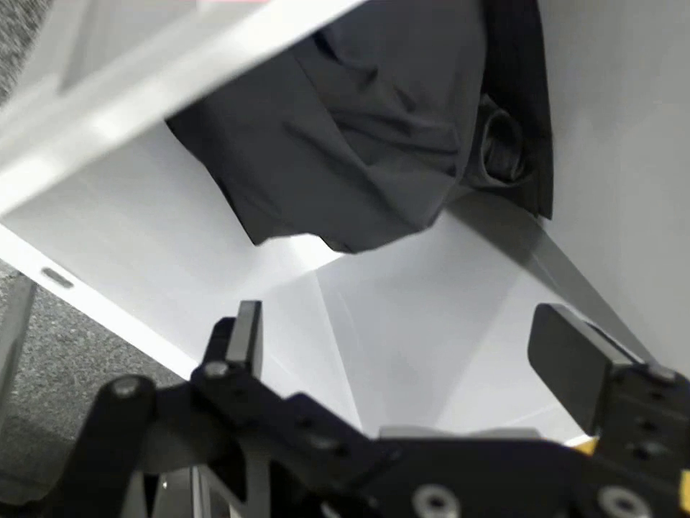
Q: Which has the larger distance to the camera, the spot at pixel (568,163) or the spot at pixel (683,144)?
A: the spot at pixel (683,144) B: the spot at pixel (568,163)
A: B
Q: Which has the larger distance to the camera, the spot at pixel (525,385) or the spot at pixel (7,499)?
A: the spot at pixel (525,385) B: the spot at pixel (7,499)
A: B
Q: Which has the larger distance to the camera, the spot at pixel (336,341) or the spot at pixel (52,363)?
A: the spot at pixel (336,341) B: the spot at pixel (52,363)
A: B
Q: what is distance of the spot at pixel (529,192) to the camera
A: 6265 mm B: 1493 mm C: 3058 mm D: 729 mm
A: D
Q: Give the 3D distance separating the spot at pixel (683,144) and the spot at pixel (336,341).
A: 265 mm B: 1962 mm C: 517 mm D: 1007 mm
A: C
